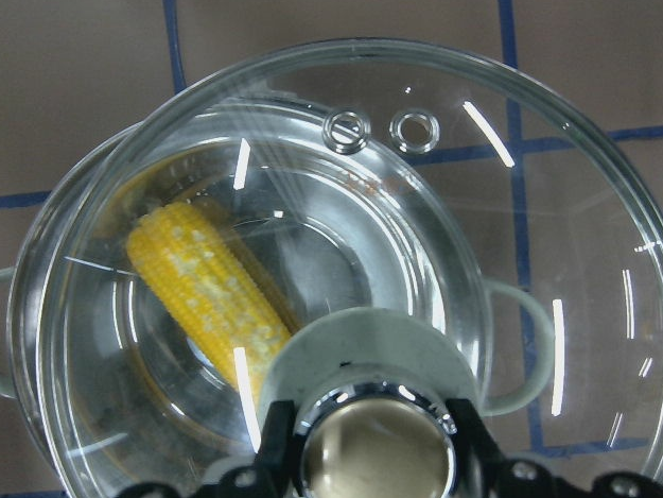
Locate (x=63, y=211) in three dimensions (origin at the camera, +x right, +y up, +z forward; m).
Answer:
(-0.117, 0.016, 0.215)

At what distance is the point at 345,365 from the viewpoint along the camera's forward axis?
0.498 ft

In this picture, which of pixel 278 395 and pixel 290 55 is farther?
pixel 290 55

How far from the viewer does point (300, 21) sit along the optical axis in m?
0.354

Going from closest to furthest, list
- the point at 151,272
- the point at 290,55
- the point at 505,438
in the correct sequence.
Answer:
the point at 290,55
the point at 151,272
the point at 505,438

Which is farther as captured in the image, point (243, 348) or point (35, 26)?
point (35, 26)

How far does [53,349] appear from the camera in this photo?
20.9 centimetres

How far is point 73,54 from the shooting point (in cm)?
36.0

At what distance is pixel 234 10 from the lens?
354 mm

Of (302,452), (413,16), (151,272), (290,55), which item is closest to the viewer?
(302,452)

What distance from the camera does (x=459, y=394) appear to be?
6.13 inches

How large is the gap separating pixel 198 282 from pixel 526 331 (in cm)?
25.2

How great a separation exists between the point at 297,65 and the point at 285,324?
149 millimetres

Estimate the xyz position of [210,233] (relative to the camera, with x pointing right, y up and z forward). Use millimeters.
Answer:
(-64, 8, 261)

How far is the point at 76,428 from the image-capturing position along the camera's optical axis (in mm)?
209

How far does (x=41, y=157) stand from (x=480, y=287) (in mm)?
326

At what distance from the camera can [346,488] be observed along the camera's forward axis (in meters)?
0.131

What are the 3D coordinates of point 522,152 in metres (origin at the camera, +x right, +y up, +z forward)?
(0.137, 0.069, 0.354)

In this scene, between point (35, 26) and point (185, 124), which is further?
point (35, 26)

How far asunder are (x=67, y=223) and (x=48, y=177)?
187mm

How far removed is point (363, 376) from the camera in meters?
0.140

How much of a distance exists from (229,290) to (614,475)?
0.663 ft

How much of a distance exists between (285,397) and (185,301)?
12.8 cm
